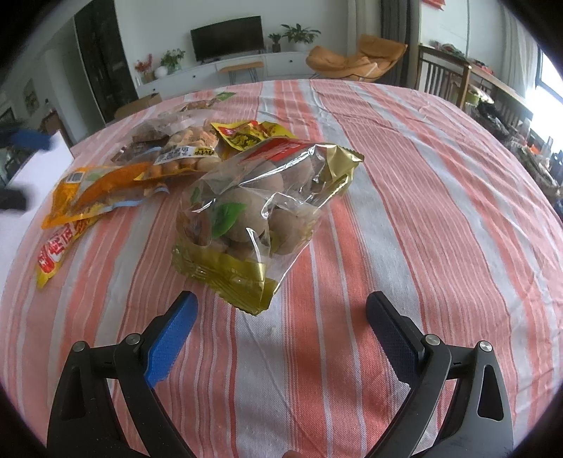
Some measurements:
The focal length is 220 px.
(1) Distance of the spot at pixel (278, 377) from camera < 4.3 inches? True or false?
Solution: True
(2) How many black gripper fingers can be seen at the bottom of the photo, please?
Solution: There are two black gripper fingers.
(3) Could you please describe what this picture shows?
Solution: Two black gripper fingers reach towards several shiny snack-like packets on a table with a striped cloth, with a room containing a screen, plants and a tan chair in the background.
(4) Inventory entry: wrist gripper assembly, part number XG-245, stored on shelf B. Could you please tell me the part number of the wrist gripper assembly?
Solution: It is XG-245.
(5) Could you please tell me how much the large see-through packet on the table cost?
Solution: I'm sorry, but the photo doesn't show what the packet cost.
